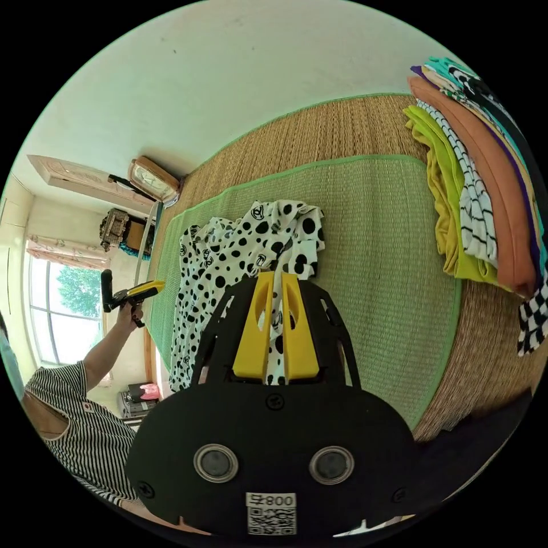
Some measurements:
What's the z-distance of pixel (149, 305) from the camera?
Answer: Approximately 85.7 centimetres
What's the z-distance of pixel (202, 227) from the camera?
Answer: Approximately 50.4 centimetres
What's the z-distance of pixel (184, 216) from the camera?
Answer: Approximately 65.0 centimetres
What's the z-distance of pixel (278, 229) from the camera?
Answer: Approximately 29.2 centimetres
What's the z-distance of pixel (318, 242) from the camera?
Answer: Approximately 24.1 centimetres
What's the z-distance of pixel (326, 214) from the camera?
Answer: Approximately 25.0 centimetres
